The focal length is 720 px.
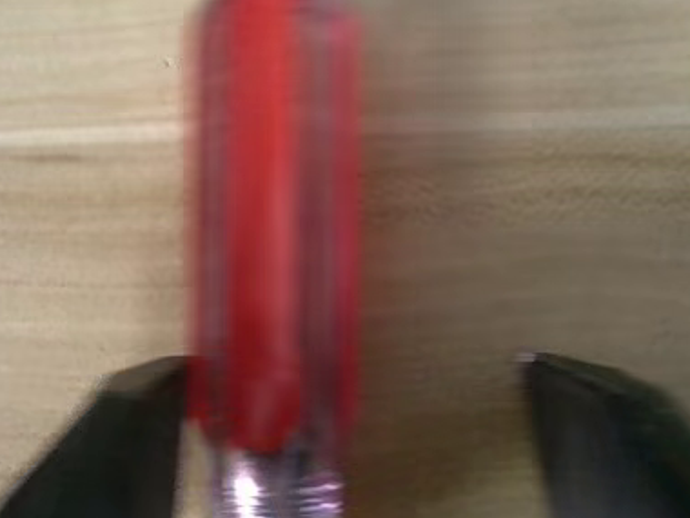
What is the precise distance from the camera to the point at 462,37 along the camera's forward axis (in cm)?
11.7

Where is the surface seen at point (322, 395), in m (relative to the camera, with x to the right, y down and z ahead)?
(-0.003, 0.019, 0.096)

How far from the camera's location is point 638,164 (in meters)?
0.11

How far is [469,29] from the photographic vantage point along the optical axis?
4.62 inches

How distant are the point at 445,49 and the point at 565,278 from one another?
0.133ft

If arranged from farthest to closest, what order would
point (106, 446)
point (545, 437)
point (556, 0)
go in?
point (556, 0)
point (545, 437)
point (106, 446)

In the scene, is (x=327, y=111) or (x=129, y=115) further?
(x=129, y=115)

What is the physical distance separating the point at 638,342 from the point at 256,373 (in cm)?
5.7

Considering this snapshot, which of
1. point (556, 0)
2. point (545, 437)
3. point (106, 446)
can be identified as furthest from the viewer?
point (556, 0)

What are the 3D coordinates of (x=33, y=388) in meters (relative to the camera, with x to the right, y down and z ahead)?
(-0.053, 0.022, 0.117)

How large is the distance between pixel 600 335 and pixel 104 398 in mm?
72

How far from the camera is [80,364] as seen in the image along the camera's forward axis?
11.8 centimetres

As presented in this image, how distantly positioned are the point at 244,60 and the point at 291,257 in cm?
2.7

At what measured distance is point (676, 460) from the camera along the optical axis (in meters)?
0.07

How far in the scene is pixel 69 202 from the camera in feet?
0.40

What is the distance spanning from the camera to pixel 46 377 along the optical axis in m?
0.12

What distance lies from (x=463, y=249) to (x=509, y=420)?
1.05 inches

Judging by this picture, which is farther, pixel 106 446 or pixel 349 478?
pixel 349 478

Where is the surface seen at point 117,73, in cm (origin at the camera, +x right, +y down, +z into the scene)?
(-4.0, -3.2, 12.5)

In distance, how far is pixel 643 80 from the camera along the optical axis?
0.12 m

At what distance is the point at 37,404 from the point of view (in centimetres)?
11.7

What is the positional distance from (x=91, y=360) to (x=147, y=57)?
53 millimetres

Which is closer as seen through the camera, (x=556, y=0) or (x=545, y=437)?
(x=545, y=437)
